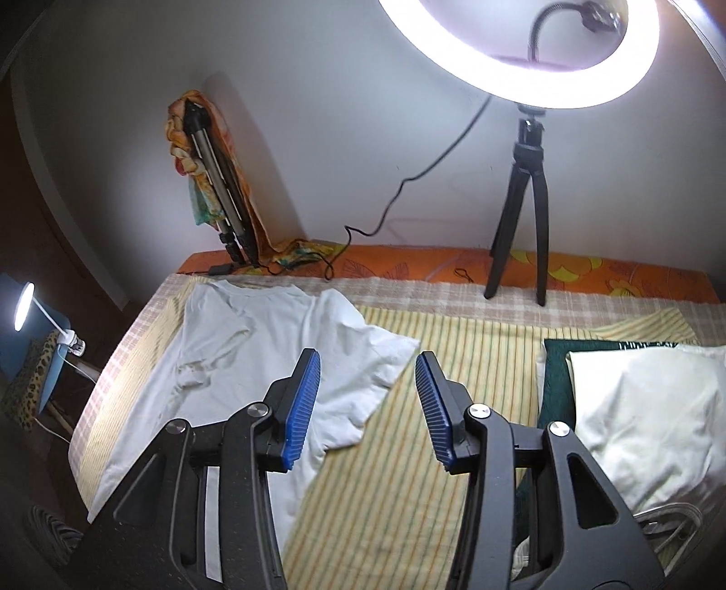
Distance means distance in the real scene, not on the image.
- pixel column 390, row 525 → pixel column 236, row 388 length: 25.2 centimetres
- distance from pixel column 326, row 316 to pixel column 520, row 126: 31.6 centimetres
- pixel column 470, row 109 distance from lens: 25.6 centimetres
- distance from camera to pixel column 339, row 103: 29.9 centimetres
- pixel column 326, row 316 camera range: 35.0 centimetres
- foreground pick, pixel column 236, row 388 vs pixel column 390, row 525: pixel column 390, row 525
